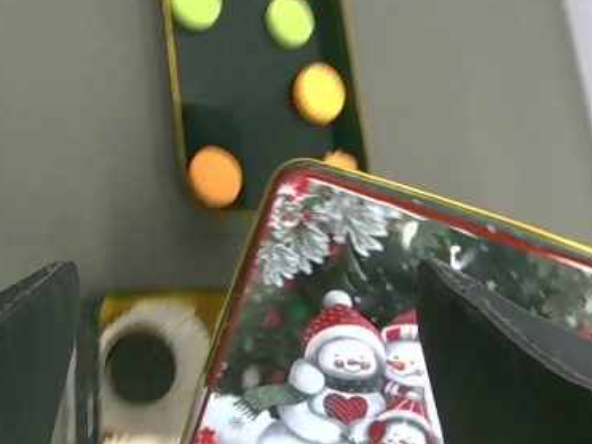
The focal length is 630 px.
depth at the surface at x=136, y=400 (cm): 38.7
line length the surface at x=505, y=216 to the surface at x=453, y=433 (cm): 58.7
camera proximity the surface at x=505, y=216 vs the surface at x=356, y=58: surface at x=356, y=58
